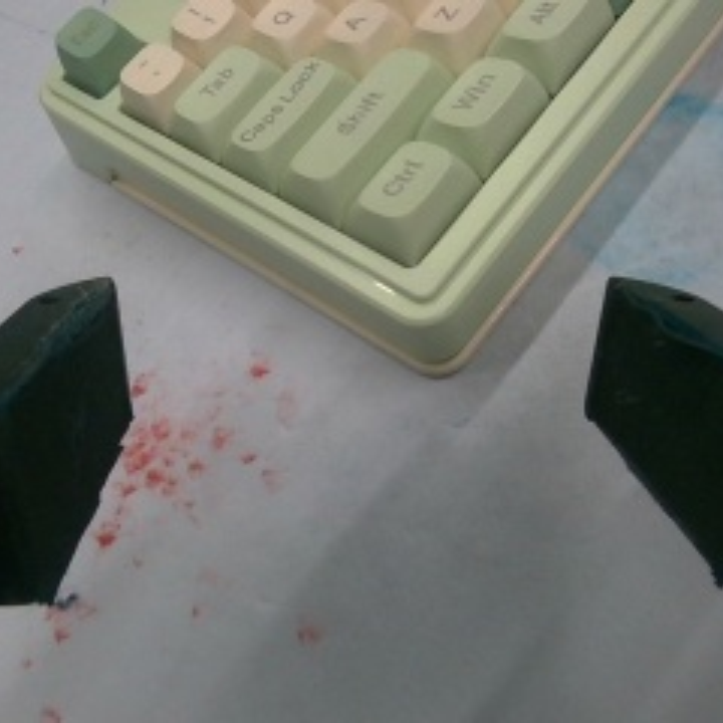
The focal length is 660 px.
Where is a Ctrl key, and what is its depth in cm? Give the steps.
Position in the image: (420, 188)
Opposite edges: (373, 249), (448, 155)
Apparent size = sqrt((448 - 373)**2 + (249 - 155)**2) = 120 px
True size ~ 2.2 cm
Distance from the camera = focal length * true size / apparent size = 660 * 2.2 / 120 = 12.1 cm
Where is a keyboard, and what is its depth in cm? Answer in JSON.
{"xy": [381, 143], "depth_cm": 13.1}
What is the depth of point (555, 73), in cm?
12.9
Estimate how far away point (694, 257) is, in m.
0.13
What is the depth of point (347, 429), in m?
0.14
